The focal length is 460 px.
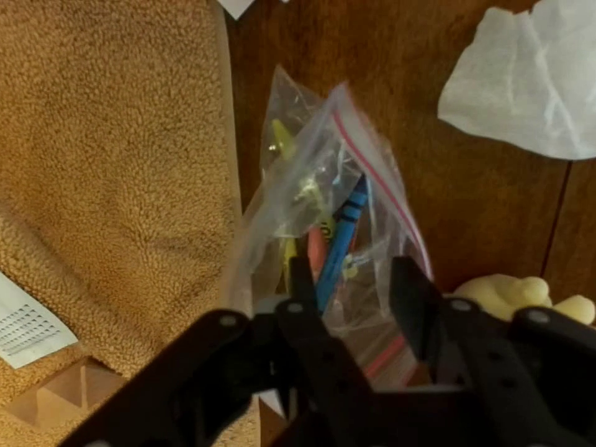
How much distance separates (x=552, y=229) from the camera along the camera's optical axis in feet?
0.804

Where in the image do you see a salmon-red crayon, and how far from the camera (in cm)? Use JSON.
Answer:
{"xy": [316, 248], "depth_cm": 22.2}

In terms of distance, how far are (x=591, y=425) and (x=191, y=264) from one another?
0.172m

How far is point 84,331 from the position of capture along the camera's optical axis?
216mm

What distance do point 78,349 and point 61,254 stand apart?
0.050 metres

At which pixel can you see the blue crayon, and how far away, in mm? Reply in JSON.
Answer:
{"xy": [340, 242], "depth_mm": 217}

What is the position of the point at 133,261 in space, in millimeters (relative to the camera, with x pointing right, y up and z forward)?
(-83, -19, 223)

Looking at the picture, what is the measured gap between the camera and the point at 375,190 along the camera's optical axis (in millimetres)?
217

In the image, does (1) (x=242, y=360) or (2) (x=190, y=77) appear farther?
(2) (x=190, y=77)

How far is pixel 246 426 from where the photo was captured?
10.86 inches

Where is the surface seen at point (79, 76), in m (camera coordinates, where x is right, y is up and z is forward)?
(-0.094, 0.064, 0.191)

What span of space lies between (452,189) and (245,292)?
116mm

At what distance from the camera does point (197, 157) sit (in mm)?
210

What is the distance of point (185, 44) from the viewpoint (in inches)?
7.51

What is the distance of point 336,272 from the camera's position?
0.728 ft

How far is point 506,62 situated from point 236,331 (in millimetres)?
136

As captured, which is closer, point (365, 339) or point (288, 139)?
point (288, 139)

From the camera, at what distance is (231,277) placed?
22.9cm

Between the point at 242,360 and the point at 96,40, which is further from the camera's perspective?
the point at 96,40
